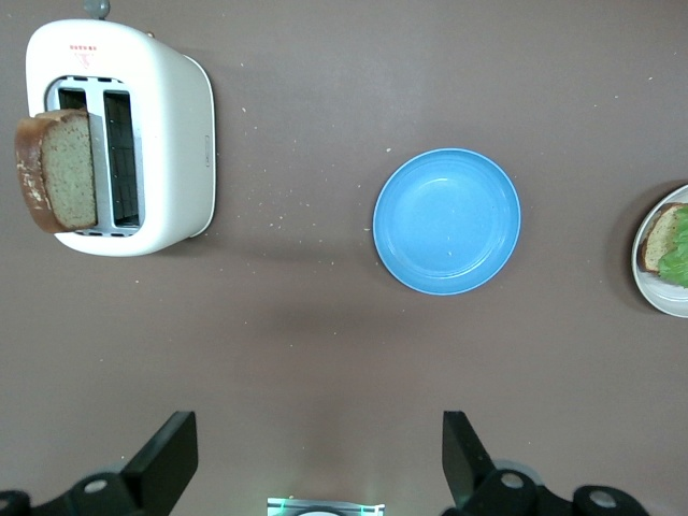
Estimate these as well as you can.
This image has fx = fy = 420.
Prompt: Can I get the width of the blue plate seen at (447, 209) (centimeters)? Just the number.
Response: 19.7

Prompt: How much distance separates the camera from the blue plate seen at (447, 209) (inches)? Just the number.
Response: 22.3

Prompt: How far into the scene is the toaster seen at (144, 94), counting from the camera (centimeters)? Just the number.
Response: 38.7

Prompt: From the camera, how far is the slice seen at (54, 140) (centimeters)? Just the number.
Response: 34.6

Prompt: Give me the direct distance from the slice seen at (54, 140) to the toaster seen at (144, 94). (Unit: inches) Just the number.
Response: 3.5

